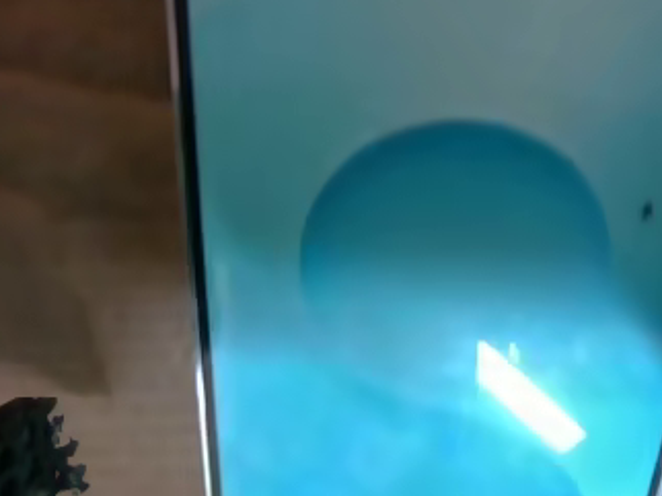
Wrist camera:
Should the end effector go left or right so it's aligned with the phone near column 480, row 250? Right
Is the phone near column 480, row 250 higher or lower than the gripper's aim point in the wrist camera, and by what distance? Up: 2.9 cm
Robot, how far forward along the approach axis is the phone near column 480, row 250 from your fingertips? About 0.6 cm
